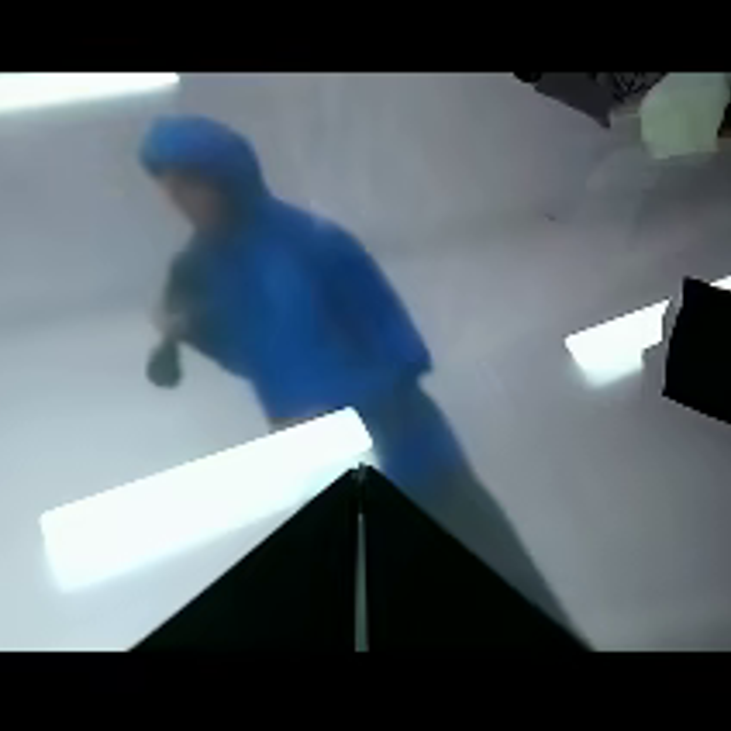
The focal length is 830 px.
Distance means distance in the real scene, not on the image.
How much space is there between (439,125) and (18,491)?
50.3 cm

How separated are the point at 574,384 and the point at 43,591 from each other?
1.376 feet

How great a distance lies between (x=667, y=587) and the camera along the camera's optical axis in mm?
595

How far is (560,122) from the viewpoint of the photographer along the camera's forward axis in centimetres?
83.9

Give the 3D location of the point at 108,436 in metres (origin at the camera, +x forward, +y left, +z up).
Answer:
(0.539, 0.169, -0.047)

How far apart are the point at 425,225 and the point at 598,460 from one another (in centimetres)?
24.2

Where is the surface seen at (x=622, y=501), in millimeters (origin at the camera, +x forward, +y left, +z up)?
(623, -191, -102)

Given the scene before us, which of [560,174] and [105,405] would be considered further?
[560,174]

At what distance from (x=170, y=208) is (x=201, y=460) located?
21.6cm

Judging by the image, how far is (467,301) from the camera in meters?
0.681

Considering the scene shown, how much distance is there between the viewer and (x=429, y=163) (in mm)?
756

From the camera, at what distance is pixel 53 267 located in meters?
0.593

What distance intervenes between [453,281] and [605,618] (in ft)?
0.938

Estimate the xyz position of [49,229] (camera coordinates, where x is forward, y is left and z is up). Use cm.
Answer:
(61.0, 23.4, 10.1)

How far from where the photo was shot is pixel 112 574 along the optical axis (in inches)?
19.47

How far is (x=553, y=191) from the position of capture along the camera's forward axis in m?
0.780

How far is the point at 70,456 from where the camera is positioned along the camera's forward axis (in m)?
0.525

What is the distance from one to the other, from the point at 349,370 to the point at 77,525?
0.221 meters

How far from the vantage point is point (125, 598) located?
48.9 centimetres
